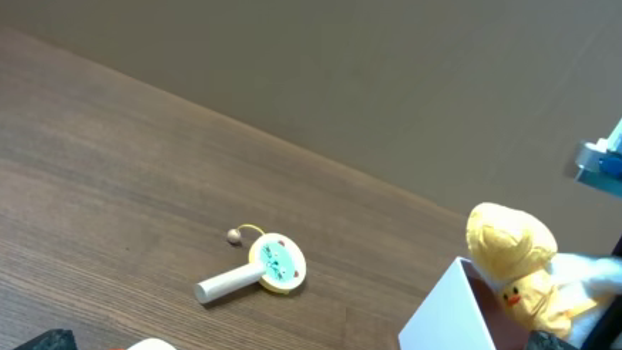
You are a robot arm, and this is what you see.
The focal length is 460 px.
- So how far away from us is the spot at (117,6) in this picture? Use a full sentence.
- The picture puts the spot at (117,6) at a depth of 55.6 centimetres.
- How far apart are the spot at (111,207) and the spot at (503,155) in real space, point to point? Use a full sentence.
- Going straight from the spot at (111,207) to the spot at (503,155) covers 48.2 centimetres.
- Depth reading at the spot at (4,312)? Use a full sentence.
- The camera sees the spot at (4,312) at a depth of 25.5 centimetres.
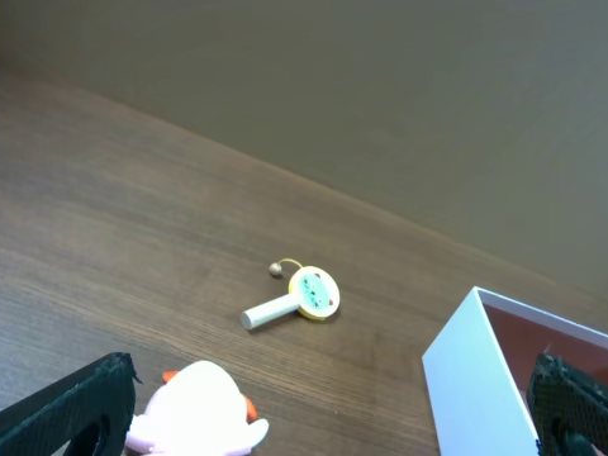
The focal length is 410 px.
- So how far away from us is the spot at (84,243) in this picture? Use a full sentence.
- The picture puts the spot at (84,243) at a depth of 34.7 centimetres.
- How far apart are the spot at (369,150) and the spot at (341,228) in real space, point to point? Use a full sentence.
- Going straight from the spot at (369,150) to the spot at (341,228) covers 13.3 centimetres.
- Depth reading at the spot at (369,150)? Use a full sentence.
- The camera sees the spot at (369,150) at a depth of 58.4 centimetres.
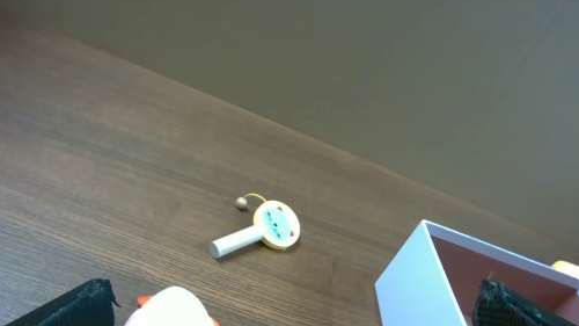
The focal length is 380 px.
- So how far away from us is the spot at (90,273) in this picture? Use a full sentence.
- The picture puts the spot at (90,273) at a depth of 26.9 centimetres.
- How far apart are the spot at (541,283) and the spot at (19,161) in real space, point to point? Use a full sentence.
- Going straight from the spot at (541,283) to the spot at (19,161) covers 49.7 centimetres.
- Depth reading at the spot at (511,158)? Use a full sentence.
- The camera sees the spot at (511,158) at a depth of 60.8 centimetres.
